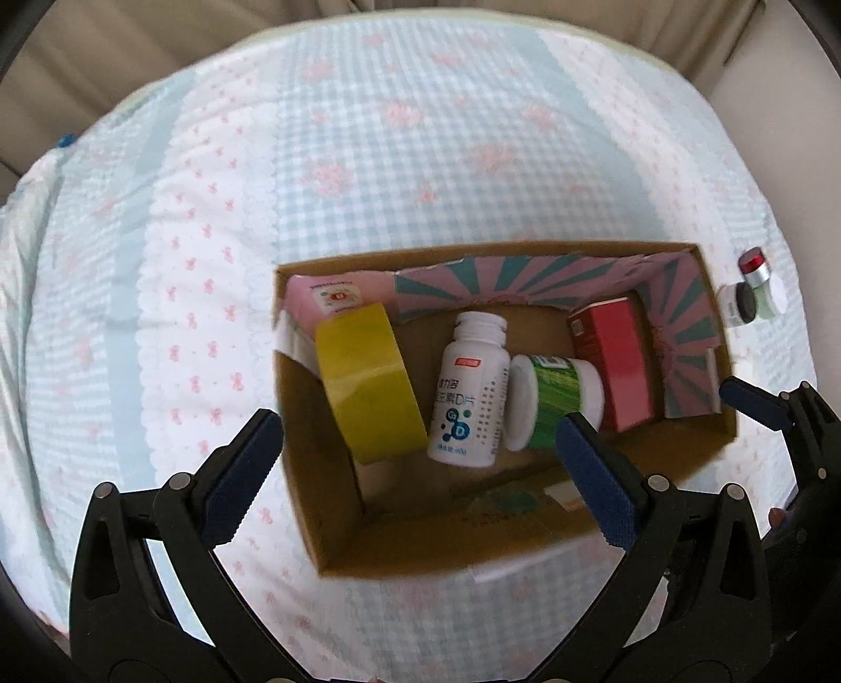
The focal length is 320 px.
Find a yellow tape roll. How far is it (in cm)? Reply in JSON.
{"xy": [372, 399], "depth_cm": 15.9}
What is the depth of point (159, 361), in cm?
23.0
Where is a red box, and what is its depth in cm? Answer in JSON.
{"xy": [605, 335], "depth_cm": 22.1}
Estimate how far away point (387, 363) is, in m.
0.159
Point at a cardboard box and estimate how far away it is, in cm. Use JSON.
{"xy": [413, 513], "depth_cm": 21.7}
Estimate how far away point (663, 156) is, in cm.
34.0
